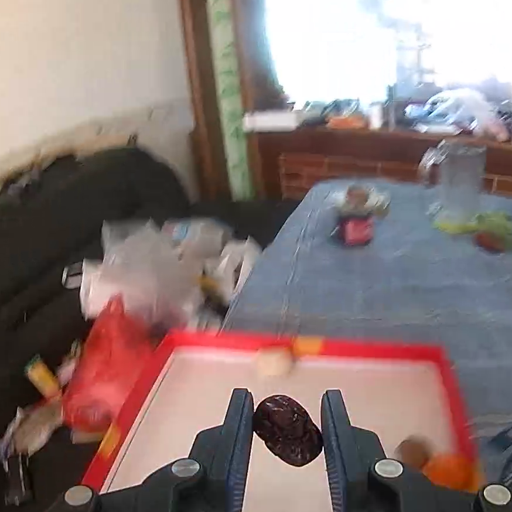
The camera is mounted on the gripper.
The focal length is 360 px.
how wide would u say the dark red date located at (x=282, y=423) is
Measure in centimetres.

1.7

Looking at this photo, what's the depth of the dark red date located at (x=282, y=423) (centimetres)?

11.2

